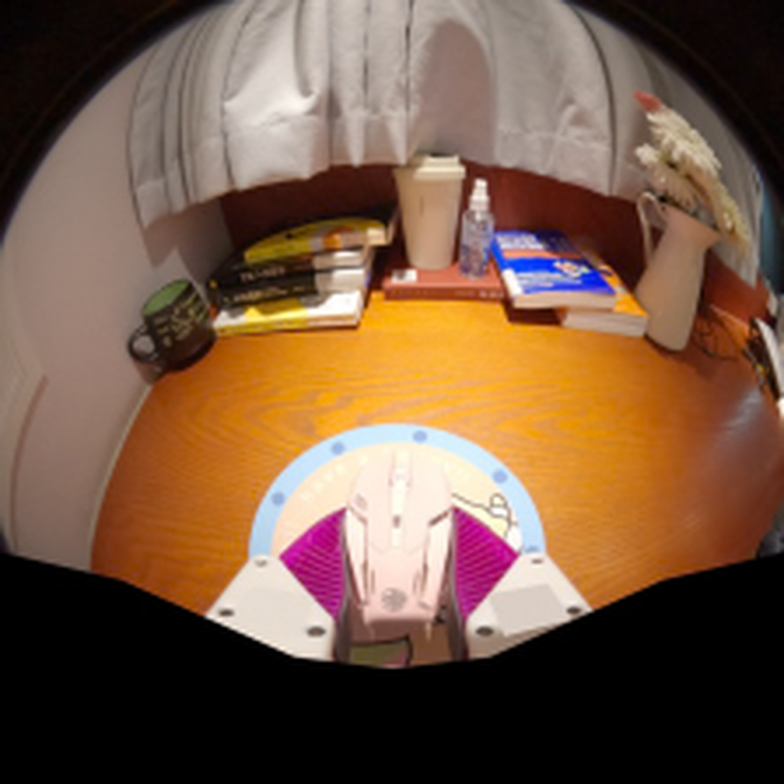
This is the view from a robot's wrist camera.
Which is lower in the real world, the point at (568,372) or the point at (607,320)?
point at (568,372)
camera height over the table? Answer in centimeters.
22.1
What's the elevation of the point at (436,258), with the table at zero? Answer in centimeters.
4.2
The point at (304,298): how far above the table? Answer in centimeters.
2.9
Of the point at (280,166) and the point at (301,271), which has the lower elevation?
point at (301,271)
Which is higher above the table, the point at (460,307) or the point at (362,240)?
point at (362,240)
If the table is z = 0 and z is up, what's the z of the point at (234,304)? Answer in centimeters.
3.1
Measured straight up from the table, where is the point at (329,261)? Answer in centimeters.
6.8
